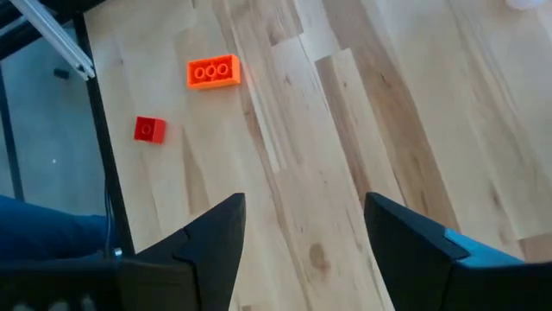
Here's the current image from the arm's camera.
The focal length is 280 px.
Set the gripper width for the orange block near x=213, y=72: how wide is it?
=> about 3.6 centimetres
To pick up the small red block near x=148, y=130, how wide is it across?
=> about 3.7 centimetres
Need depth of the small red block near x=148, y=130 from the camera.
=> about 36.8 centimetres
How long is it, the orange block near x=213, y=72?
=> about 6.9 centimetres
